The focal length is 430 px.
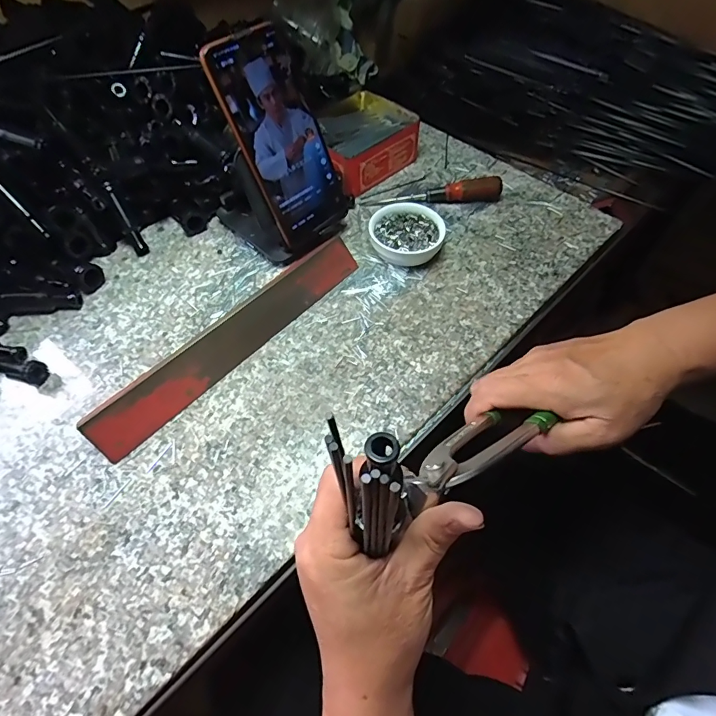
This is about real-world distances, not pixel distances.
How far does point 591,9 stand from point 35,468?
32.05 inches

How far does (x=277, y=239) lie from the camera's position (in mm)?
423

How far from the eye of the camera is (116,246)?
17.53 inches

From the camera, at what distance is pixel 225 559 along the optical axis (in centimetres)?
28.2

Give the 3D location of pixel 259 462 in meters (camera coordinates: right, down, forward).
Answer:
(-0.070, 0.075, 0.317)

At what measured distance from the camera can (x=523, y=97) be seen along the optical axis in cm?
56.7

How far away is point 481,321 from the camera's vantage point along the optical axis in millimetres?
385

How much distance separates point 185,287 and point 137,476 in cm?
18.0

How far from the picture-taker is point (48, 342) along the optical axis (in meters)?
0.382

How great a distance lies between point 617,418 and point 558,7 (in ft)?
2.066

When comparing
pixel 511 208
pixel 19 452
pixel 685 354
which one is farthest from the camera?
pixel 511 208

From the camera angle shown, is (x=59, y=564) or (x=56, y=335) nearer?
(x=59, y=564)

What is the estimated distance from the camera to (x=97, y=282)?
1.353 ft

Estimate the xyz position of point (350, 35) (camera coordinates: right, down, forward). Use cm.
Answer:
(-1.1, -51.4, 67.8)

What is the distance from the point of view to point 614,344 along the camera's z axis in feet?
0.927

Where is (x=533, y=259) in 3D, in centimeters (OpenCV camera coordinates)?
(17.8, -10.0, 42.8)

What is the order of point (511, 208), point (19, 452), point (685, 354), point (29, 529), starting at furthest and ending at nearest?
point (511, 208) > point (19, 452) > point (29, 529) > point (685, 354)

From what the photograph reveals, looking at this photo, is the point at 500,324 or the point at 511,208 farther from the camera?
the point at 511,208

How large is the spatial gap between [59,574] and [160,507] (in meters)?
0.065

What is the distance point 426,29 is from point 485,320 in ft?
1.706

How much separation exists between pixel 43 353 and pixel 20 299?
0.055 meters

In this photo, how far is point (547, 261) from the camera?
1.399 ft

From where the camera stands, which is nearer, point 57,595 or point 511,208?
point 57,595
